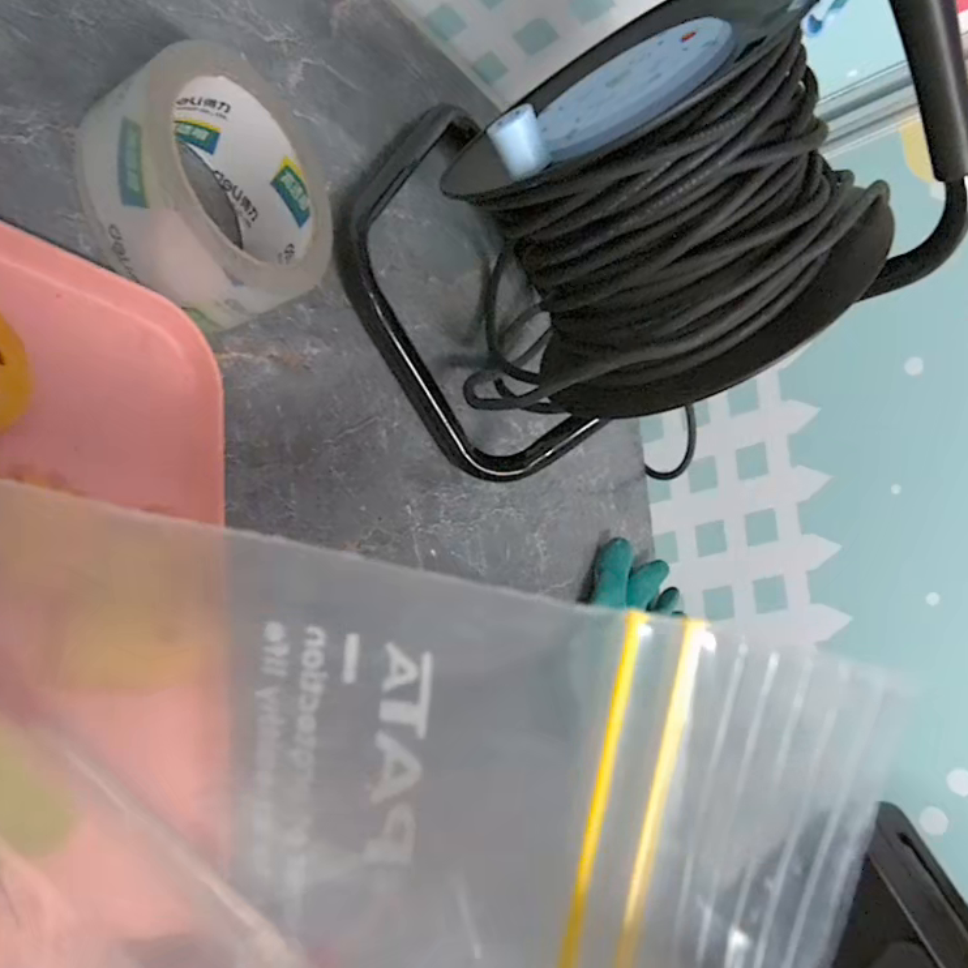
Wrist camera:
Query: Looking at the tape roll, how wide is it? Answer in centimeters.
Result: 10.2
